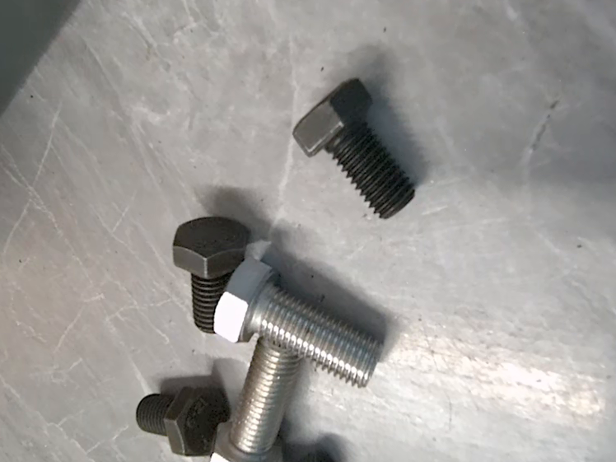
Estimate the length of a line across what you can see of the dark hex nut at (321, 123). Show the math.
True size ~ 2.2 cm
Endpoints: (296, 141), (368, 92)
Size in the image = sqrt((368 - 296)**2 + (141 - 92)**2) = 87 px
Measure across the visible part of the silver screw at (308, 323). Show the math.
True size ~ 4.9 cm
Endpoints: (224, 293), (380, 350)
Size in the image = sqrt((380 - 224)**2 + (350 - 293)**2) = 166 px
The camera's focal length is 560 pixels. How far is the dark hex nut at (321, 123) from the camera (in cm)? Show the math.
Depth = focal length * true size / size in the image = 560 * 2.2 / 87 = 14.2 cm
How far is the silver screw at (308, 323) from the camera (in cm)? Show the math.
Depth = focal length * true size / size in the image = 560 * 4.9 / 166 = 16.5 cm
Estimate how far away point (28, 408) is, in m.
0.257
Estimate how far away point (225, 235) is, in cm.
17.6
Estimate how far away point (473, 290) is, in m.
0.158
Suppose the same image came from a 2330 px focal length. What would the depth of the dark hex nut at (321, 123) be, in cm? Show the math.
Depth = focal length * true size / size in the image = 2330 * 2.2 / 87 = 58.9 cm
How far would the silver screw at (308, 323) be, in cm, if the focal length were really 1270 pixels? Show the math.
Depth = focal length * true size / size in the image = 1270 * 4.9 / 166 = 37.5 cm
